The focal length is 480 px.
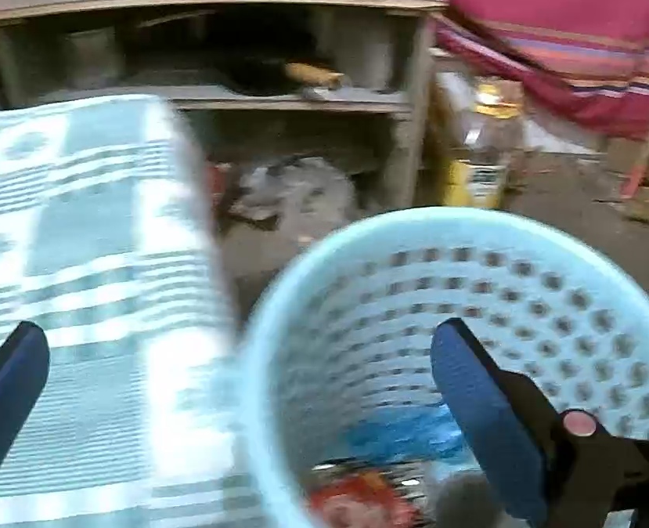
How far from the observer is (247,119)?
3.268 ft

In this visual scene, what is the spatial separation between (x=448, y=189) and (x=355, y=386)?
0.79m

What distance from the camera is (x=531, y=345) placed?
1.099 ft

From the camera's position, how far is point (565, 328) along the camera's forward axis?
1.016ft

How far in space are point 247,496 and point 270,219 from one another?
857 mm

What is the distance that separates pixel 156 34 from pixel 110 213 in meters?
0.74

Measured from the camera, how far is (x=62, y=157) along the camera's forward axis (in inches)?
14.41

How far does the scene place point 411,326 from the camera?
355 millimetres

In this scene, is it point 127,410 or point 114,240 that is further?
point 114,240

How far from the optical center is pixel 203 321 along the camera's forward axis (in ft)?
0.82

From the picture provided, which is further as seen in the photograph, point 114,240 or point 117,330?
point 114,240

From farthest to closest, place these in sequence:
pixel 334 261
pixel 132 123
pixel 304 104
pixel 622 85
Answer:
pixel 622 85
pixel 304 104
pixel 132 123
pixel 334 261

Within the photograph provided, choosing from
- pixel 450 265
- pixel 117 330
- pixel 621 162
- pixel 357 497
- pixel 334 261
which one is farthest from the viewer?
pixel 621 162

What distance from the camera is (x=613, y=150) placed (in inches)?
52.94

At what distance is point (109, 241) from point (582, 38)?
125.0 cm

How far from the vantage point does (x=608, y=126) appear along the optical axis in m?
1.25

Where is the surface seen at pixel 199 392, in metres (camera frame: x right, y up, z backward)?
(-0.056, -0.062, -0.216)

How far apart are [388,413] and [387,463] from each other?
45mm

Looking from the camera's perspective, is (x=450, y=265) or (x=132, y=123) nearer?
(x=450, y=265)

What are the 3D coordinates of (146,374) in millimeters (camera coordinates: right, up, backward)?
(-85, -57, -223)

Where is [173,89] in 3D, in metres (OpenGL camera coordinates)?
(-0.268, 0.311, -0.794)

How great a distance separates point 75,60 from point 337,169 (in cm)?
56.8

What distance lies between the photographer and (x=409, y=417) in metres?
0.40
